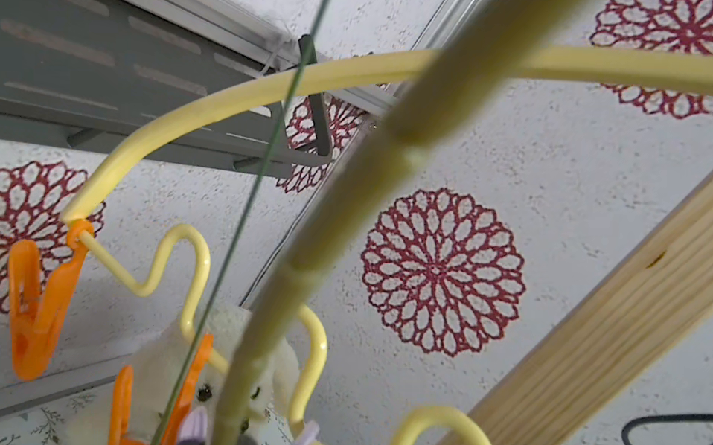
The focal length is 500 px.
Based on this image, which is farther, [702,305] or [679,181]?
[679,181]

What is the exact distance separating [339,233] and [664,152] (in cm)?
66.7

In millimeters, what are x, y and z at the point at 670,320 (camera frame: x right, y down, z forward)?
(178, 52, 360)

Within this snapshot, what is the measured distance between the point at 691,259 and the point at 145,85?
1.128 feet

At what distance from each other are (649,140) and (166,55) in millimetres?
550

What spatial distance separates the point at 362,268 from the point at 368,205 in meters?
0.724

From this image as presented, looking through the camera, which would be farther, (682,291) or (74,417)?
(74,417)

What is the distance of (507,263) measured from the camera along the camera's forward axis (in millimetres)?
712

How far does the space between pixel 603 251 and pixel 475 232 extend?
138 millimetres

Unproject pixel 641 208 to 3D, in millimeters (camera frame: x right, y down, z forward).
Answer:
(301, -19, 655)

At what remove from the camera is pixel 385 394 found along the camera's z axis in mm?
772

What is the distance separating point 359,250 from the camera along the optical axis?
2.585ft

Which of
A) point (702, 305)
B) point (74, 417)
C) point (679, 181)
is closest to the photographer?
point (702, 305)

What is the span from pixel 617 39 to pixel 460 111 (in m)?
0.692

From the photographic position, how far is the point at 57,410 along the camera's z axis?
48.0 cm

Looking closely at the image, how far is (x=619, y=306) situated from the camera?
0.369 m

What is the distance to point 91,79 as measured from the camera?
25.3cm

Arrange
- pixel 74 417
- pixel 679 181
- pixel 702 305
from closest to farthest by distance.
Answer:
pixel 702 305 < pixel 74 417 < pixel 679 181

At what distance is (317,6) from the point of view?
49.9 centimetres

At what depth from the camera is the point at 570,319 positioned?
0.379 metres

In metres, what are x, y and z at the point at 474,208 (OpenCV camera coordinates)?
(0.144, -0.020, 0.725)

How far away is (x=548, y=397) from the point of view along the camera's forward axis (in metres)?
0.383

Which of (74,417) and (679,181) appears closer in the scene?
(74,417)
